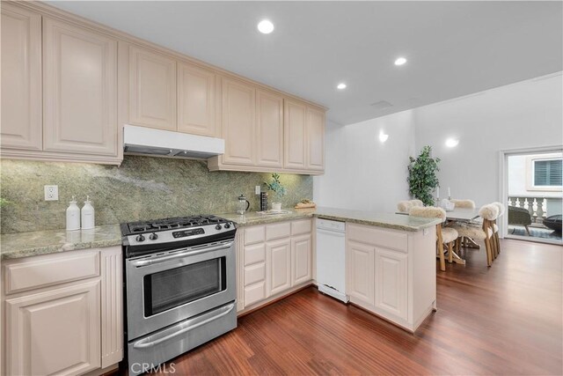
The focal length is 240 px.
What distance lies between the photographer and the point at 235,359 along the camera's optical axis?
1.73 meters

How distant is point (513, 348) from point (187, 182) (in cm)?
312

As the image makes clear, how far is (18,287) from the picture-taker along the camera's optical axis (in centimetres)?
128

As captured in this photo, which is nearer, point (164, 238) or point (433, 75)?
point (164, 238)

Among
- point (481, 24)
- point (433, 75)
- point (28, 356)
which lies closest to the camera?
point (28, 356)

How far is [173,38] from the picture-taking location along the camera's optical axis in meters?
1.89

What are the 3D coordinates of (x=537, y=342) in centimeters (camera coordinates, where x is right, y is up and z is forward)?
(202, -121, 186)

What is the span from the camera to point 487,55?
2.06 m

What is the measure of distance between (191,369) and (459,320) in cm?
233

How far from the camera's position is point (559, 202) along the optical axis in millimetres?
4691

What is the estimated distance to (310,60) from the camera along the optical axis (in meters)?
2.20

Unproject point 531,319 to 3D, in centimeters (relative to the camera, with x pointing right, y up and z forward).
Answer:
(229, -120, 216)

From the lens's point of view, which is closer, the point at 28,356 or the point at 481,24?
the point at 28,356

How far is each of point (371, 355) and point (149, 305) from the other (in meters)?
1.65

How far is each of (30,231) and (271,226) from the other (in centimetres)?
187

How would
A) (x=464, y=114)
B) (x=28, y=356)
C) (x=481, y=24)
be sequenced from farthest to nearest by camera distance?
(x=464, y=114) > (x=481, y=24) > (x=28, y=356)

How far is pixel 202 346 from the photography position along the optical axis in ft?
6.18

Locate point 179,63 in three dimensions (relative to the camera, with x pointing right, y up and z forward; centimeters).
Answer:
(-92, 111, 212)

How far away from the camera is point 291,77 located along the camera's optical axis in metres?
2.56

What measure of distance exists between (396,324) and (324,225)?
1.12 m

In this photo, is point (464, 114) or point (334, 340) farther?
point (464, 114)

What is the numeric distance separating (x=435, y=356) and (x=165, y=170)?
2.76 meters

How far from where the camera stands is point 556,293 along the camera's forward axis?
8.59 ft
